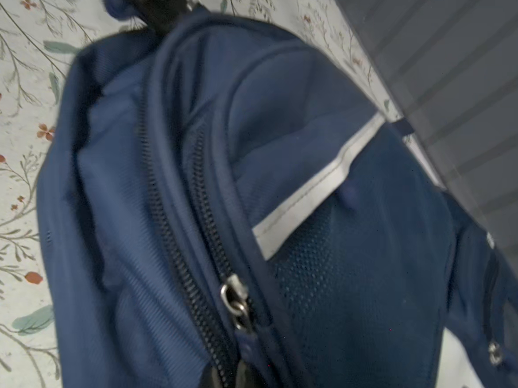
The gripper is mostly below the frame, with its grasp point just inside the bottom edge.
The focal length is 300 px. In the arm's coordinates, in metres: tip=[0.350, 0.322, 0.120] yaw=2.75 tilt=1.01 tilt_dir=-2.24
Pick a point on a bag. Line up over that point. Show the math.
Bag: at (218, 317)
Spot straight below the gripper: (228, 380)
Gap right in the image ≈ -0.004 m
Gap up in the image ≈ 0.017 m
Image right, in the arm's axes = (cos(yaw), sin(yaw)) = (cos(2.75), sin(2.75)) = (-0.924, 0.382)
Image up, in the arm's axes = (-sin(yaw), cos(yaw)) = (-0.382, -0.924)
Move = gap right × image right + gap up × image up = -0.004 × (-0.924, 0.382) + 0.017 × (-0.382, -0.924) = (-0.003, -0.017) m
New position = tip + move = (0.350, 0.322) + (-0.003, -0.017) = (0.347, 0.305) m
Distance to move = √((-0.003)² + (-0.017)²) = 0.017 m
Lined up before moving (within 0.02 m)? 0.017 < 0.02, so yes
